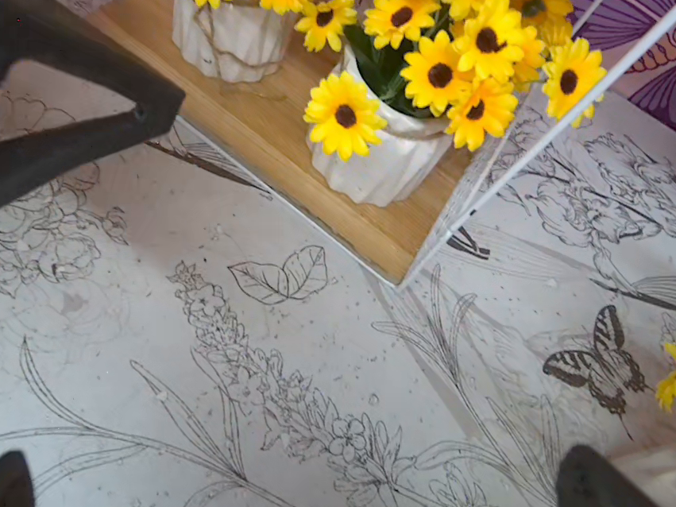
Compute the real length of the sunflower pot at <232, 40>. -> Approximately 8 cm.
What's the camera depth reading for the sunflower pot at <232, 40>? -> Approximately 37 cm.
